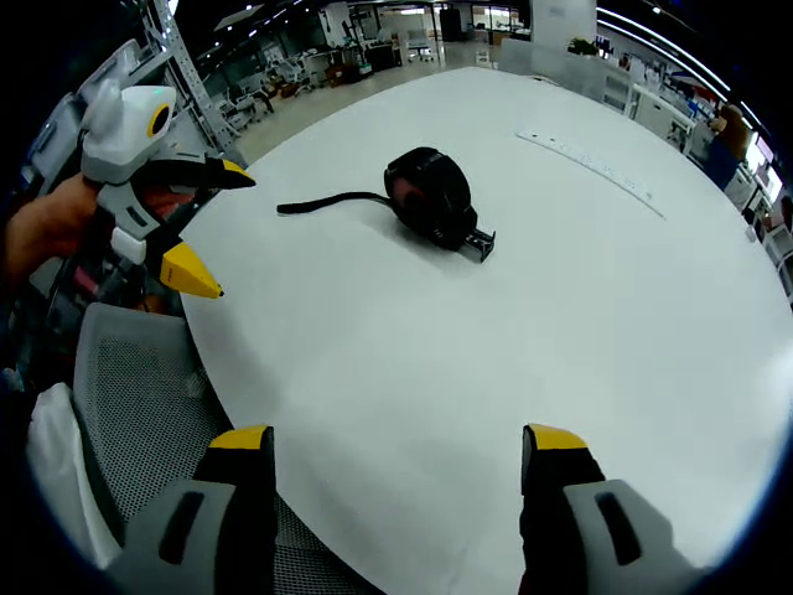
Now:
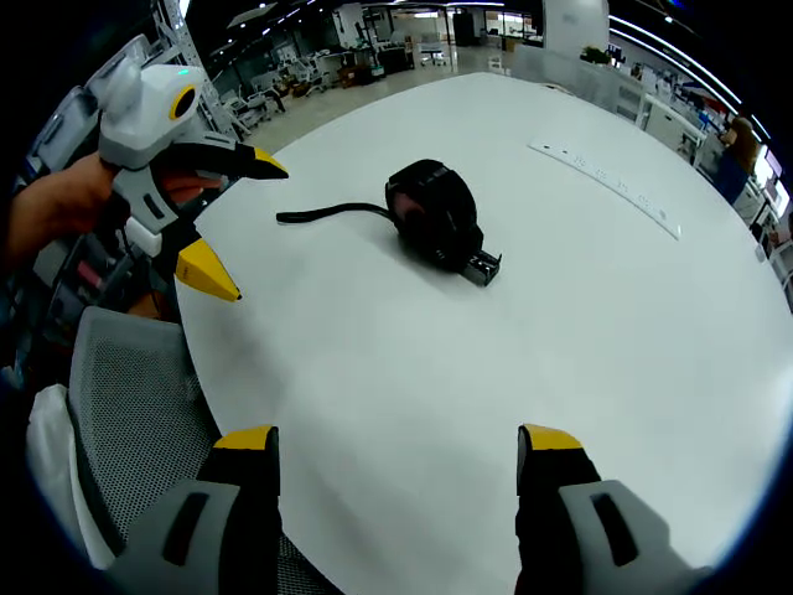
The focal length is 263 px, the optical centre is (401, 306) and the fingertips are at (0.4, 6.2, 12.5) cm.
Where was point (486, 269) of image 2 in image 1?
[482, 246]
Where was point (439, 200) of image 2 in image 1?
[435, 183]
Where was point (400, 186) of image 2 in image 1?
[399, 171]
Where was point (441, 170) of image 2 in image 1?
[436, 155]
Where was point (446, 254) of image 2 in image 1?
[444, 233]
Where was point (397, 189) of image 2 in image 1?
[396, 174]
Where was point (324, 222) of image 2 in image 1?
[323, 211]
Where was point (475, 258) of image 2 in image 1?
[470, 236]
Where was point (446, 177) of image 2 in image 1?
[441, 162]
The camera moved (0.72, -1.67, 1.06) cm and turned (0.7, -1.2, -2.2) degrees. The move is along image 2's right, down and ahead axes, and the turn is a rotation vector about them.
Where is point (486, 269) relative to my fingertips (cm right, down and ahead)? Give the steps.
Match in image 1: (482, 246)
Lens distortion: too large to triangulate
Estimated depth ≈ 21.9 cm
Right of the camera ≈ 7.5 cm
Down from the camera ≈ -3.2 cm
From the fingertips = (right, down, depth) − fingertips = (7.5, -3.2, 21.9) − (0.4, 6.2, 12.5) = (7.1, -9.4, 9.4) cm
Between the fingers? no
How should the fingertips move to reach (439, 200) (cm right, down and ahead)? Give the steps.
Match in image 1: (435, 183)
Lens distortion: too large to triangulate
Estimated depth ≈ 18.8 cm
Right of the camera ≈ 2.9 cm
Down from the camera ≈ -8.1 cm
From the fingertips = (right, down, depth) − fingertips = (2.9, -8.1, 18.8) − (0.4, 6.2, 12.5) = (2.5, -14.3, 6.3) cm
Between the fingers? no
